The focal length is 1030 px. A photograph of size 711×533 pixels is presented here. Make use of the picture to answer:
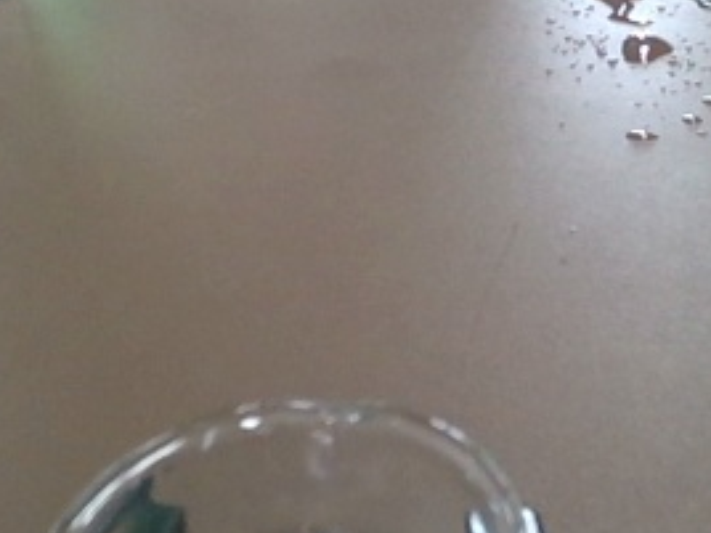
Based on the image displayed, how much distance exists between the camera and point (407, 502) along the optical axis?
15.2 cm

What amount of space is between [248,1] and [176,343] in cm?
29.5

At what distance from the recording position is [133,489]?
14.9 centimetres

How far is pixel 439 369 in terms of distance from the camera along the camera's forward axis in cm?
22.8

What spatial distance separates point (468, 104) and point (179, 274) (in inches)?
5.43

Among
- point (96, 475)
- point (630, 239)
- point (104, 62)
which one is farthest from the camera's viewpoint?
point (104, 62)

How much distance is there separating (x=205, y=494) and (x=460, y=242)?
0.142 metres

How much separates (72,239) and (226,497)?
0.525 feet

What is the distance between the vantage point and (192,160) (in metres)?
0.336

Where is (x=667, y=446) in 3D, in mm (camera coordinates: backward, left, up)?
(-201, -61, -35)

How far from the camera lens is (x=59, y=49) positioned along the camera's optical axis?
45.4cm

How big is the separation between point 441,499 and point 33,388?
0.381ft

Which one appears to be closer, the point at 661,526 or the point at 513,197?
the point at 661,526

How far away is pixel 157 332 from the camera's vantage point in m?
0.249

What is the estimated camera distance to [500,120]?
1.142 ft

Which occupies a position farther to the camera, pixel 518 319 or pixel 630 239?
pixel 630 239

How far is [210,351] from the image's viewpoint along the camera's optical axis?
24.1 cm

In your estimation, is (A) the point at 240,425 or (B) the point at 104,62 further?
(B) the point at 104,62

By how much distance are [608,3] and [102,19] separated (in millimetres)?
239

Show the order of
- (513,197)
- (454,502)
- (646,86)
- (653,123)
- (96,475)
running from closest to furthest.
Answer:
1. (454,502)
2. (96,475)
3. (513,197)
4. (653,123)
5. (646,86)

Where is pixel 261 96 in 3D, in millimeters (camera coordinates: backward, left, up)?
(-384, 35, 64)

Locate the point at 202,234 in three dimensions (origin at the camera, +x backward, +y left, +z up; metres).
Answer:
(-0.291, 0.043, 0.009)

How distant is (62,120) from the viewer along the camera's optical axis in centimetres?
37.5
